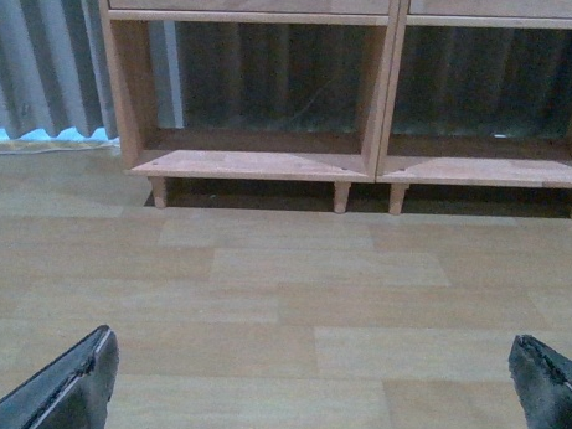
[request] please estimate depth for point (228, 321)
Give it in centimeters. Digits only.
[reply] 87
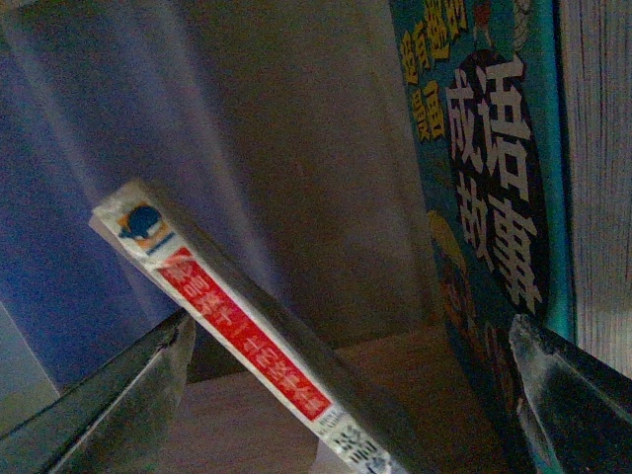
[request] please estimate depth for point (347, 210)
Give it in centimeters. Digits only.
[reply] 43
